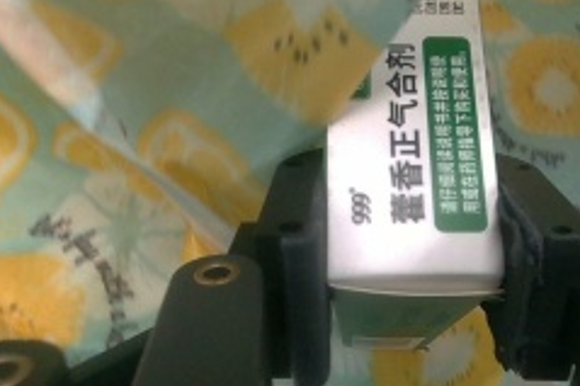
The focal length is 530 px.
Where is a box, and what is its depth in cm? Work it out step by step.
Pixel: (413, 243)
Endpoints: (328, 151), (493, 151)
Span in pixels = 493 − 328 = 165 px
Physical span ≈ 2.5 cm
Distance from the camera = focal length × physical span ÷ span in pixels = 530 × 2.5 ÷ 165 = 8.0 cm
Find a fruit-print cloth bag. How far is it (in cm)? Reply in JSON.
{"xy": [1, 98], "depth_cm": 12.2}
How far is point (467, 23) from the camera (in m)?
0.086
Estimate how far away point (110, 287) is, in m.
0.119
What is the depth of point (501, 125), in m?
0.201
